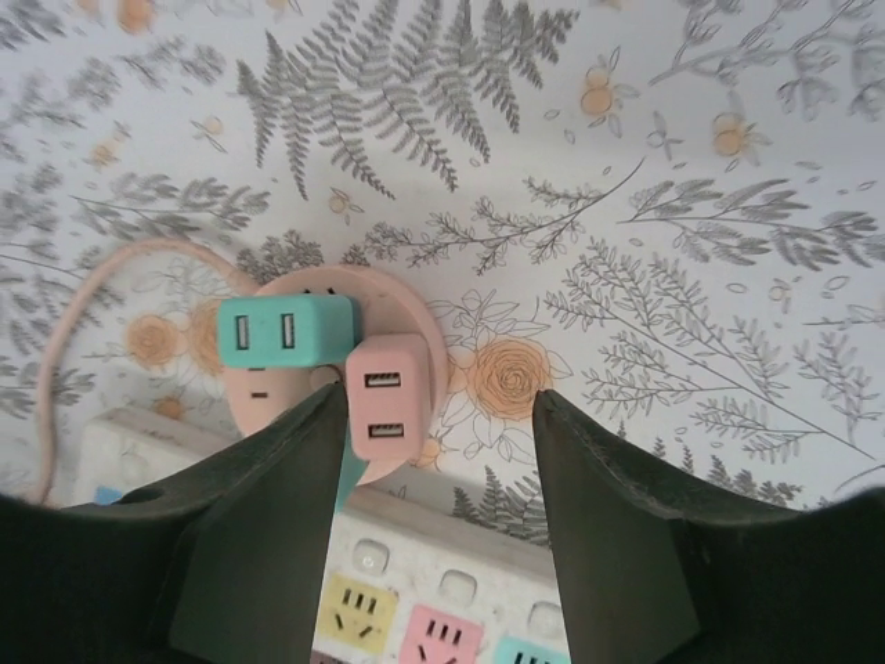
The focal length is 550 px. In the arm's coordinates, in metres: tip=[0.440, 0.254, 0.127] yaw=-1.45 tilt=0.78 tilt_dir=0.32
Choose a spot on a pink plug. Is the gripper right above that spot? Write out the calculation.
Pink plug: at (385, 401)
Where the gripper would land: (487, 345)
Offset right in the image: about -0.026 m
Offset up in the image: about -0.010 m
Image right, in the arm's axes = (cos(yaw), sin(yaw)) = (cos(-1.45), sin(-1.45)) = (0.121, -0.993)
Image up, in the arm's axes = (-sin(yaw), cos(yaw)) = (0.993, 0.121)
Move = offset right * image right + offset up * image up = -0.026 * (0.121, -0.993) + (-0.010) * (0.993, 0.121) = (-0.013, 0.025) m
New position = tip + move = (0.440, 0.254) + (-0.013, 0.025) = (0.427, 0.279) m
Distance to move = sqrt((-0.013)^2 + 0.025^2) = 0.028 m
Lined up (within 0.02 m)? 0.028 >= 0.02, so no
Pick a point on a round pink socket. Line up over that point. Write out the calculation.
Round pink socket: at (398, 298)
Where the gripper would land: (487, 345)
Offset right in the image: about -0.034 m
Offset up in the image: about 0.023 m
Image right, in the arm's axes = (cos(yaw), sin(yaw)) = (cos(-1.45), sin(-1.45)) = (0.121, -0.993)
Image up, in the arm's axes = (-sin(yaw), cos(yaw)) = (0.993, 0.121)
Move = offset right * image right + offset up * image up = -0.034 * (0.121, -0.993) + 0.023 * (0.993, 0.121) = (0.019, 0.037) m
New position = tip + move = (0.440, 0.254) + (0.019, 0.037) = (0.459, 0.291) m
Distance to move = sqrt(0.019^2 + 0.037^2) = 0.042 m
Lined up before the move (within 0.02 m)? 0.042 >= 0.02, so no
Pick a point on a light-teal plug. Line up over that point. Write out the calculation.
Light-teal plug: at (284, 332)
Where the gripper would land: (487, 345)
Offset right in the image: about -0.063 m
Offset up in the image: about 0.014 m
Image right, in the arm's axes = (cos(yaw), sin(yaw)) = (cos(-1.45), sin(-1.45)) = (0.121, -0.993)
Image up, in the arm's axes = (-sin(yaw), cos(yaw)) = (0.993, 0.121)
Move = offset right * image right + offset up * image up = -0.063 * (0.121, -0.993) + 0.014 * (0.993, 0.121) = (0.006, 0.064) m
New position = tip + move = (0.440, 0.254) + (0.006, 0.064) = (0.446, 0.318) m
Distance to move = sqrt(0.006^2 + 0.064^2) = 0.064 m
Lined up before the move (within 0.02 m)? 0.064 >= 0.02, so no
